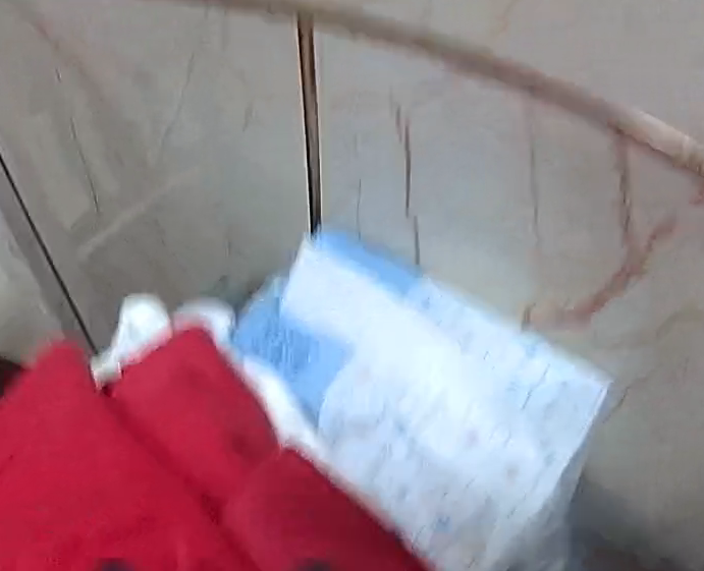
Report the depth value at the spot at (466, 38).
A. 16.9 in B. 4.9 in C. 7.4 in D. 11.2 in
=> C
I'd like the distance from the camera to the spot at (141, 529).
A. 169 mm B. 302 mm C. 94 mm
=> A
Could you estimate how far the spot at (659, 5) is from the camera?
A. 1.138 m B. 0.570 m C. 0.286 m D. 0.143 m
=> D
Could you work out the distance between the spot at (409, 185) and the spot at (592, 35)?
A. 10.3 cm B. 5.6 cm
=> A
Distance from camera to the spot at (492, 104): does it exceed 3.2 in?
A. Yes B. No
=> A
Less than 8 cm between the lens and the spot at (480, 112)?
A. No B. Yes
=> A
